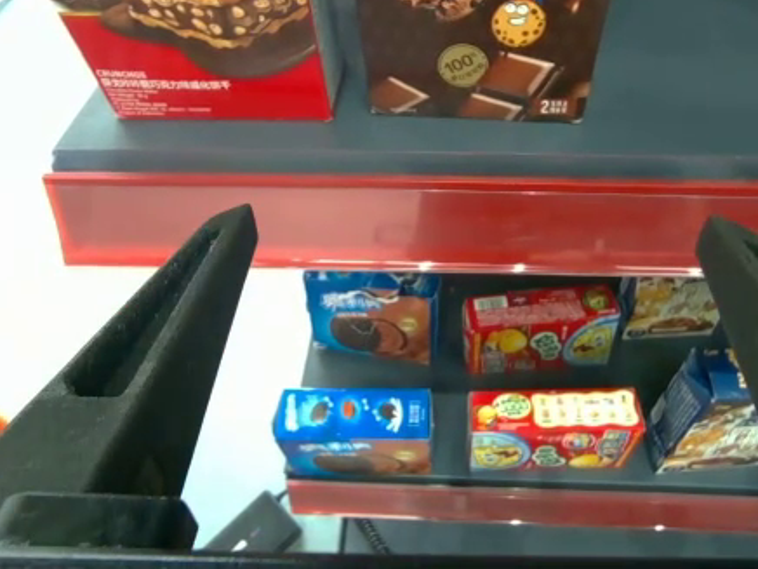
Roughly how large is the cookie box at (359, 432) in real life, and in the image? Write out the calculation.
Real size: about 12.8 cm
Opposite edges: (275, 432), (430, 432)
Size in pixels = 430 - 275 = 155 px
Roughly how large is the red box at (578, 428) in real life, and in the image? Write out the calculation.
Real size: about 14.3 cm
Opposite edges: (469, 431), (643, 427)
Size in pixels = sqrt((643 - 469)^2 + (431 - 427)^2) = 174 px
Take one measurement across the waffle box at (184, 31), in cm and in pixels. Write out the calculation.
Real size: about 10.1 cm
Opposite edges: (68, 31), (332, 31)
Size in pixels = 332 - 68 = 264 px
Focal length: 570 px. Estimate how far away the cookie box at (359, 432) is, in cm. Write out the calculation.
Depth = focal length * real size / size in pixels = 570 * 12.8 / 155 = 47.1 cm
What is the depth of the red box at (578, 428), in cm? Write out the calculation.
Depth = focal length * real size / size in pixels = 570 * 14.3 / 174 = 46.8 cm
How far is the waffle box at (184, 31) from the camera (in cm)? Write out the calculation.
Depth = focal length * real size / size in pixels = 570 * 10.1 / 264 = 21.8 cm
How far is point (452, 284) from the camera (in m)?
0.580
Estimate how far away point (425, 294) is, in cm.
53.0
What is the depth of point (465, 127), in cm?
23.2
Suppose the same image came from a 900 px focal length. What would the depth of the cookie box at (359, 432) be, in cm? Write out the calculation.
Depth = focal length * real size / size in pixels = 900 * 12.8 / 155 = 74.3 cm
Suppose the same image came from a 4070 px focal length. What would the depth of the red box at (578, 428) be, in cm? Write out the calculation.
Depth = focal length * real size / size in pixels = 4070 * 14.3 / 174 = 334.5 cm
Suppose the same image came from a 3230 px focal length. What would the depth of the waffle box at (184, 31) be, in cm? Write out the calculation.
Depth = focal length * real size / size in pixels = 3230 * 10.1 / 264 = 123.6 cm
